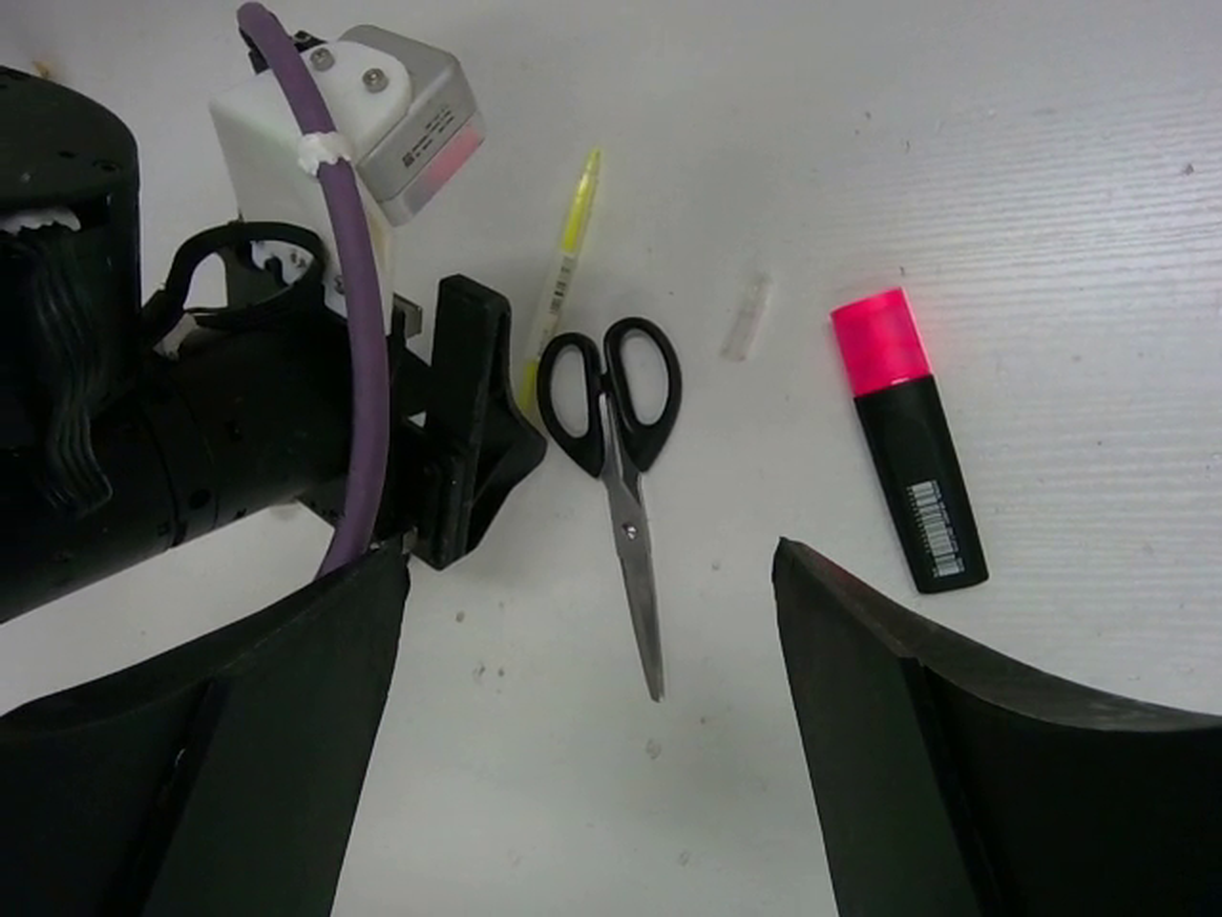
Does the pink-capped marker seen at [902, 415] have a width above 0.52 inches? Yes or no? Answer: yes
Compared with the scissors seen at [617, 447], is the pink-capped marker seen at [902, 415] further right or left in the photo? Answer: right
